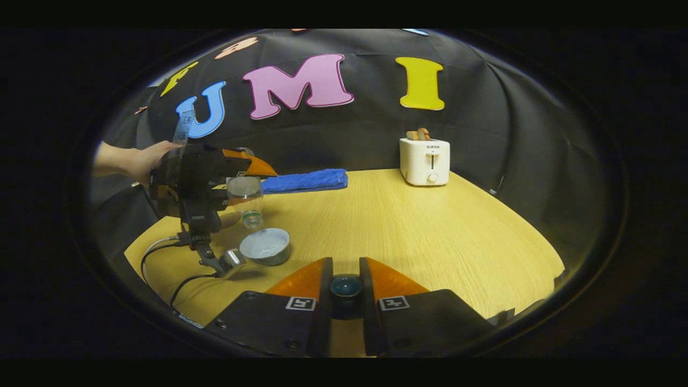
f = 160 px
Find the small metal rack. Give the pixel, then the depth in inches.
No small metal rack in view, so I can't say.
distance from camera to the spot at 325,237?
11.1 inches
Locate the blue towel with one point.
305,180
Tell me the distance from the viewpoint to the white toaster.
15.3 inches
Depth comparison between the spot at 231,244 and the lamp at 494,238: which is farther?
I don't see any lamp in this image.
